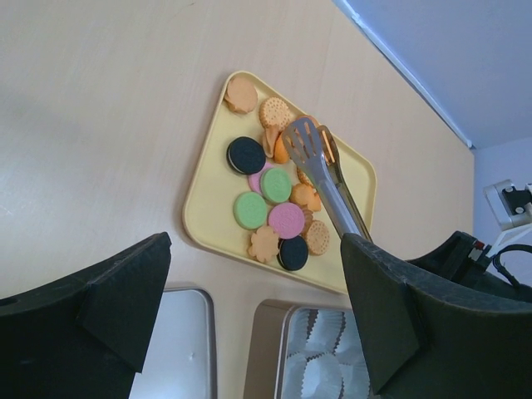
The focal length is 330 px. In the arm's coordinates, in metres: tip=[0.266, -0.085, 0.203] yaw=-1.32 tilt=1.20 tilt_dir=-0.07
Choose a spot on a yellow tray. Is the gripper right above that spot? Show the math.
Yellow tray: pixel (209, 222)
Going straight down, the gripper lands at: (129, 254)
Gap right in the picture ≈ 0.081 m
Gap up in the picture ≈ 0.036 m
Picture right, in the arm's axes = (cos(yaw), sin(yaw)) = (cos(-1.32), sin(-1.32)) = (0.248, -0.969)
Picture up, in the arm's axes = (-sin(yaw), cos(yaw)) = (0.969, 0.248)
Move = gap right * picture right + gap up * picture up = 0.081 * (0.248, -0.969) + 0.036 * (0.969, 0.248) = (0.055, -0.070) m
Goal = tip + move = (0.266, -0.085) + (0.055, -0.070) = (0.321, -0.155) m
Length of the move = sqrt(0.055^2 + (-0.070)^2) = 0.089 m
Lined up (within 0.02 m)? 0.089 >= 0.02, so no
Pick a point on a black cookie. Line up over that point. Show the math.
Black cookie: pixel (246, 158)
Going straight down, the gripper lands at: (129, 254)
Gap right in the picture ≈ 0.118 m
Gap up in the picture ≈ 0.112 m
Picture right, in the arm's axes = (cos(yaw), sin(yaw)) = (cos(-1.32), sin(-1.32)) = (0.248, -0.969)
Picture up, in the arm's axes = (-sin(yaw), cos(yaw)) = (0.969, 0.248)
Move = gap right * picture right + gap up * picture up = 0.118 * (0.248, -0.969) + 0.112 * (0.969, 0.248) = (0.138, -0.087) m
Goal = tip + move = (0.266, -0.085) + (0.138, -0.087) = (0.404, -0.172) m
Length of the move = sqrt(0.138^2 + (-0.087)^2) = 0.163 m
Already lined up (within 0.02 m)? 0.163 >= 0.02, so no
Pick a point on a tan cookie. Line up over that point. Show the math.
Tan cookie: pixel (317, 237)
Going straight down, the gripper lands at: (129, 254)
Gap right in the picture ≈ 0.240 m
Gap up in the picture ≈ 0.027 m
Picture right, in the arm's axes = (cos(yaw), sin(yaw)) = (cos(-1.32), sin(-1.32)) = (0.248, -0.969)
Picture up, in the arm's axes = (-sin(yaw), cos(yaw)) = (0.969, 0.248)
Move = gap right * picture right + gap up * picture up = 0.240 * (0.248, -0.969) + 0.027 * (0.969, 0.248) = (0.086, -0.226) m
Goal = tip + move = (0.266, -0.085) + (0.086, -0.226) = (0.352, -0.311) m
Length of the move = sqrt(0.086^2 + (-0.226)^2) = 0.242 m
Already lined up (within 0.02 m)? 0.242 >= 0.02, so no
